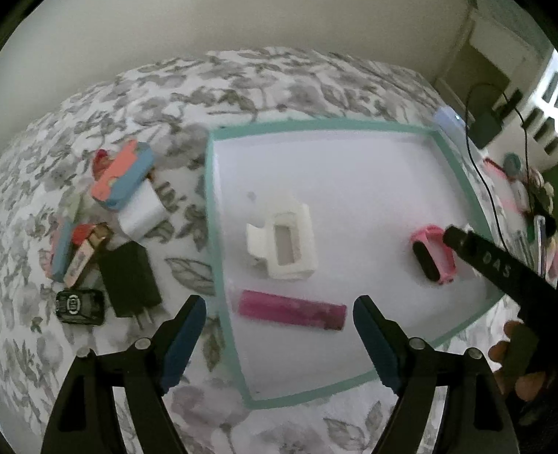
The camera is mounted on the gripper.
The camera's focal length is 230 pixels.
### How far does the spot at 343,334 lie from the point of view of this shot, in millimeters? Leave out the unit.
158

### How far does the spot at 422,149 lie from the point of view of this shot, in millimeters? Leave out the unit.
249

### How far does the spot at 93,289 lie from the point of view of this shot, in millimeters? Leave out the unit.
156

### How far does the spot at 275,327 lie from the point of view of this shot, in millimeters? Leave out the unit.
159

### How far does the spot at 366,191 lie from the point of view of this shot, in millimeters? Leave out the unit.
212

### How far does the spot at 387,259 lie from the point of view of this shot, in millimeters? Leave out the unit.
185

